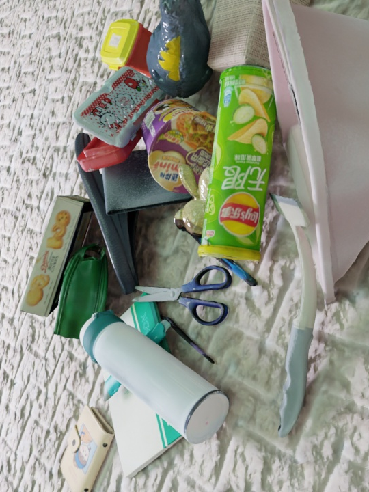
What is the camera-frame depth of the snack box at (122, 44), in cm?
100.0
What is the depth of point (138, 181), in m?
0.87
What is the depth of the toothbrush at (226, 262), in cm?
79.7
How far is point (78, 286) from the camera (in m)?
0.91
